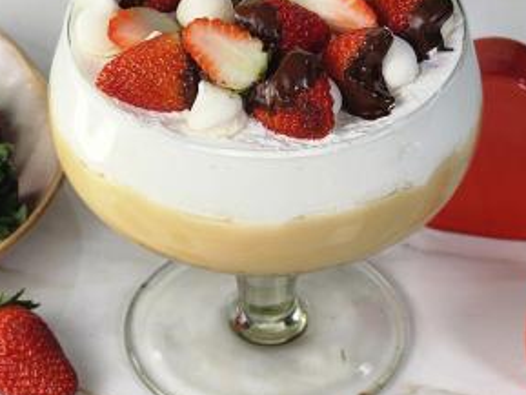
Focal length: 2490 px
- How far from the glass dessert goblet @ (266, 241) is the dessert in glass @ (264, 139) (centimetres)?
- Around 4 cm.
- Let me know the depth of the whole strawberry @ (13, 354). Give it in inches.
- Around 34 in.
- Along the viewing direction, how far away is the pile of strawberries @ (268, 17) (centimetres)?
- Around 80 cm.
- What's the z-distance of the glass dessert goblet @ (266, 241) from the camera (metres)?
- Around 0.80 m.
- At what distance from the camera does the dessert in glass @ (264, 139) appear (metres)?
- Around 0.79 m.
